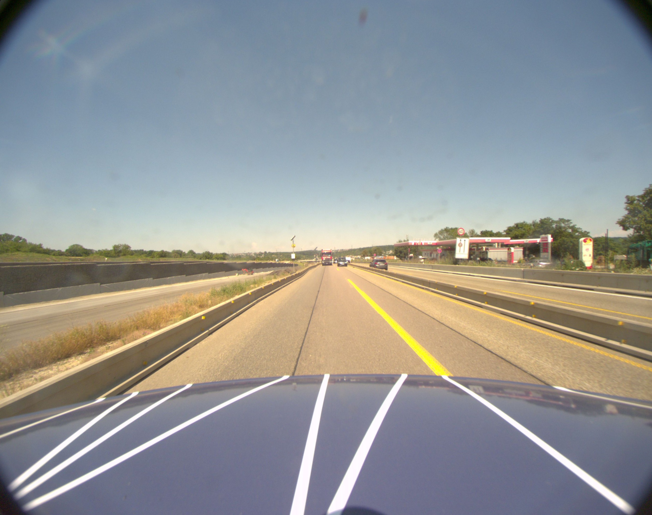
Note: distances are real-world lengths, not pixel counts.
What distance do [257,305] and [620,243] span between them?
7941 centimetres

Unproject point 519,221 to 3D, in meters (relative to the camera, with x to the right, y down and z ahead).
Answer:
(63.03, -12.56, 75.10)

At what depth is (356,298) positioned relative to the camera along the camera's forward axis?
9154 millimetres

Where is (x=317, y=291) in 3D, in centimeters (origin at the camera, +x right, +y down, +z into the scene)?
(-51, 157, 1154)

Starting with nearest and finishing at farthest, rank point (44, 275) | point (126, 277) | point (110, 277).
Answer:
point (44, 275) < point (110, 277) < point (126, 277)

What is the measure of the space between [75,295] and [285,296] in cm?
3847

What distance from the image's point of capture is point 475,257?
43435 millimetres

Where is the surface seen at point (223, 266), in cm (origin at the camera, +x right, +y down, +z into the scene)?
(-3331, 209, 7342)

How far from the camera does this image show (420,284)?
36.9ft

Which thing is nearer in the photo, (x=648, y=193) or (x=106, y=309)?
(x=106, y=309)

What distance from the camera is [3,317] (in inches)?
726

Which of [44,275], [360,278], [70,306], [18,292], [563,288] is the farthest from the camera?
[44,275]

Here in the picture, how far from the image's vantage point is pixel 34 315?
62.4ft

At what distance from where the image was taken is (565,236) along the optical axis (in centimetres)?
5536

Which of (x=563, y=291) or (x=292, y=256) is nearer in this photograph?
(x=563, y=291)

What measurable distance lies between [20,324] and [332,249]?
161 ft

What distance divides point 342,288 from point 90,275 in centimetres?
4108

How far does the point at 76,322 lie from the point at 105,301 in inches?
506

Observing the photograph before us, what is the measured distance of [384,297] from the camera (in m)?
9.14

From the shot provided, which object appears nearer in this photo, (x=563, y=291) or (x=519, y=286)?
(x=563, y=291)

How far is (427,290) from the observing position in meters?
10.4

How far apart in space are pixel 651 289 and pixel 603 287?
1.45 meters

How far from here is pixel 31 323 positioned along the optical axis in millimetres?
15794
